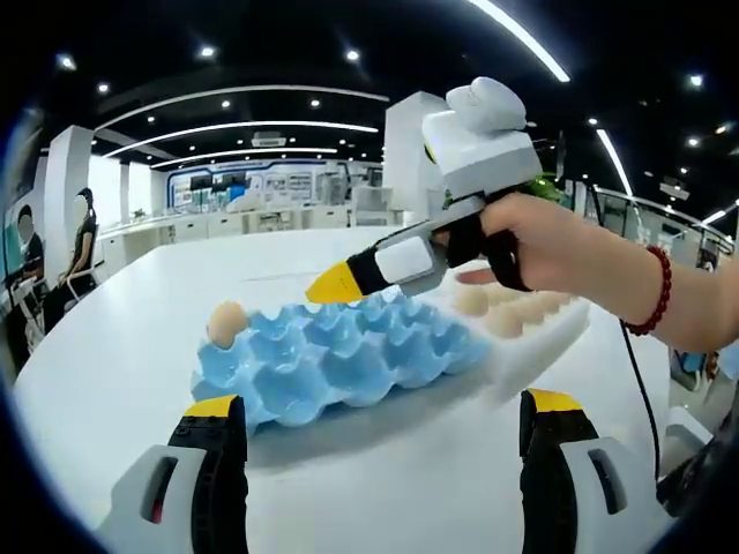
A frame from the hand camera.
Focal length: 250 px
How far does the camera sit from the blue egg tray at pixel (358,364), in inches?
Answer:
7.1 in
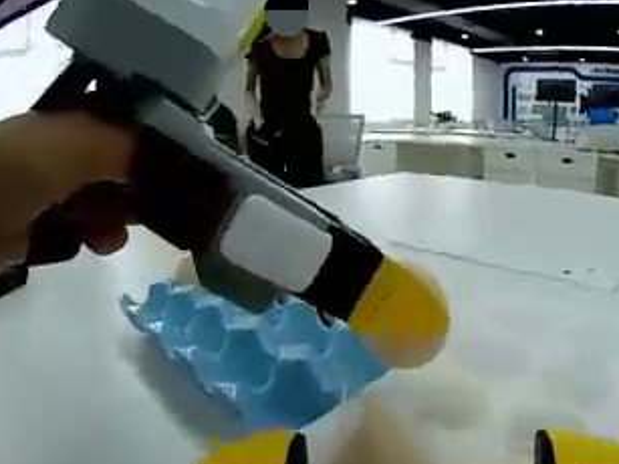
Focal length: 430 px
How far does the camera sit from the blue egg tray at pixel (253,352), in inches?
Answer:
10.1 in
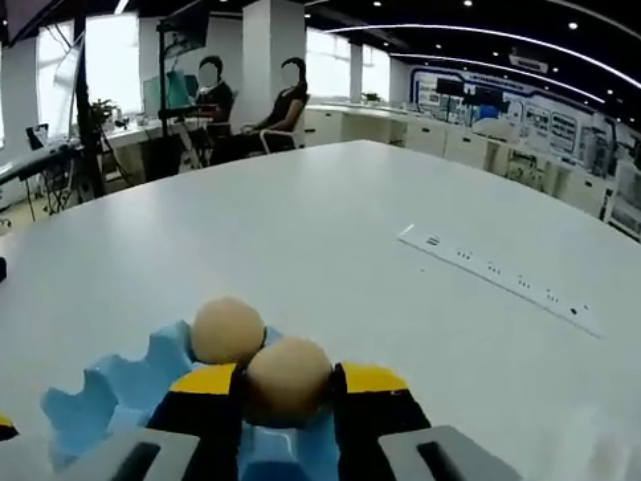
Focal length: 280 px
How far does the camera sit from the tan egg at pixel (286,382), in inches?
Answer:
3.8 in
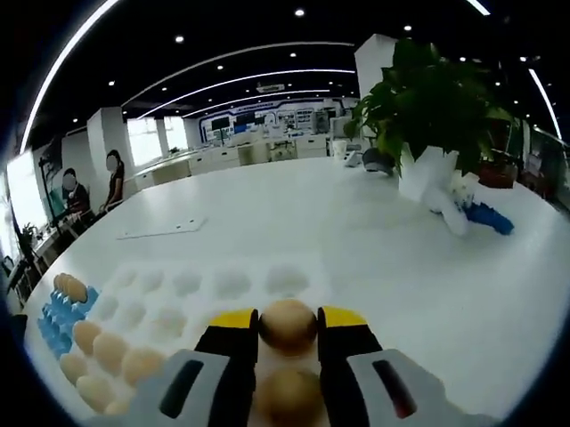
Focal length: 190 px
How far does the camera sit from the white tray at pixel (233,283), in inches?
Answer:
6.6 in
